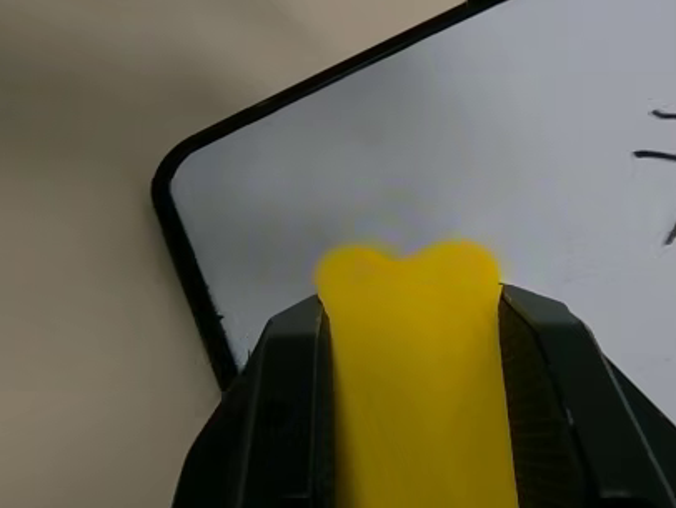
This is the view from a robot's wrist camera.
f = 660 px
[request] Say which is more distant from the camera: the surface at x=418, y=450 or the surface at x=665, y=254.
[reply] the surface at x=665, y=254
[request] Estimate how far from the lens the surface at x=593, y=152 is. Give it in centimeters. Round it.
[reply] 13 centimeters
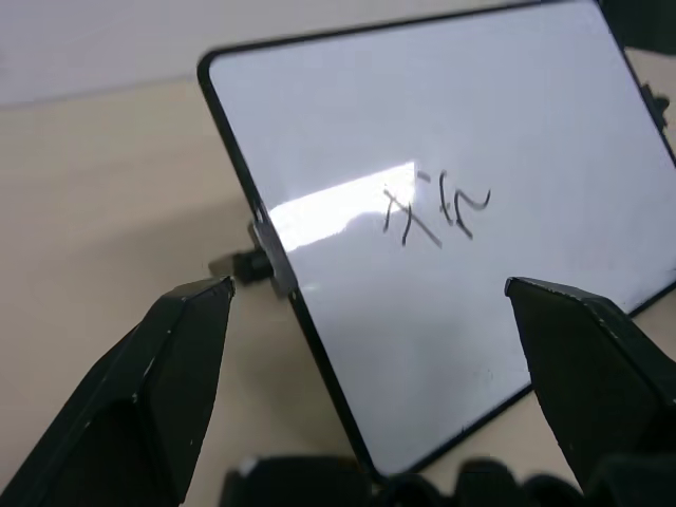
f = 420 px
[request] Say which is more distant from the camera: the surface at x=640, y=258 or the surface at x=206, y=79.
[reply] the surface at x=640, y=258
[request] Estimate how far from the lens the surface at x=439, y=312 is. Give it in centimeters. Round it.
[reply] 19 centimeters
